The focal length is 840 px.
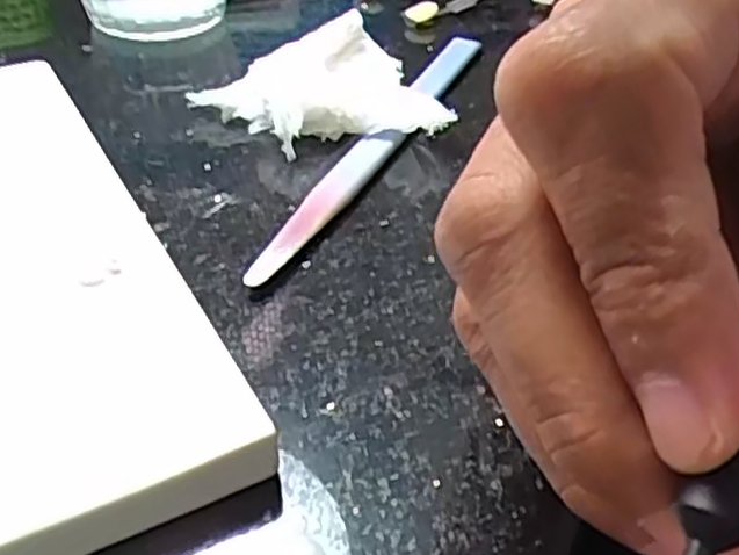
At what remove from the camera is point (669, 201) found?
8.6cm

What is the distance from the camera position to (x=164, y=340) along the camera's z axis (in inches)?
6.38

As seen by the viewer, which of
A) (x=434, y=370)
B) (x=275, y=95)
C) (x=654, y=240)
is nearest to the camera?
(x=654, y=240)

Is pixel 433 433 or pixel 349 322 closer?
pixel 433 433

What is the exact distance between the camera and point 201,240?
0.194 metres

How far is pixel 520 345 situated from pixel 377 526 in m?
0.049

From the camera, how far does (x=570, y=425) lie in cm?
9.7

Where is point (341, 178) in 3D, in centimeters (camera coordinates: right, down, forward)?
(-0.7, -2.4, 20.4)

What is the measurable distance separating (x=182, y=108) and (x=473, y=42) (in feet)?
0.311

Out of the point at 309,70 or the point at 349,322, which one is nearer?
the point at 349,322

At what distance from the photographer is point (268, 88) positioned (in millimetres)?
226

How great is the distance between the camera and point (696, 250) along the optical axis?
0.085 metres

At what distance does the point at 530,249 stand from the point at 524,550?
56 millimetres

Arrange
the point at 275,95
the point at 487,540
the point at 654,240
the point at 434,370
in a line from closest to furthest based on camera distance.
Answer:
the point at 654,240 → the point at 487,540 → the point at 434,370 → the point at 275,95

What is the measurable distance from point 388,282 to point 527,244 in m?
0.084

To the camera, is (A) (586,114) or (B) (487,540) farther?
(B) (487,540)

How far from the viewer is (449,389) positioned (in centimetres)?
15.7

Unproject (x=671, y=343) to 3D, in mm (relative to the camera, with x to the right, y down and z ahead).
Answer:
(32, 7, 87)

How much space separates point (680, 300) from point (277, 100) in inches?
6.29

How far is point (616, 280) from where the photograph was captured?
9.0cm

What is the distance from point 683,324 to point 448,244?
0.032m

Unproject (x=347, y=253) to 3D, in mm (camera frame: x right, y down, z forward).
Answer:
(-5, -5, 189)

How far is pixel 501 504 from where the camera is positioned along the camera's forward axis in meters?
0.138
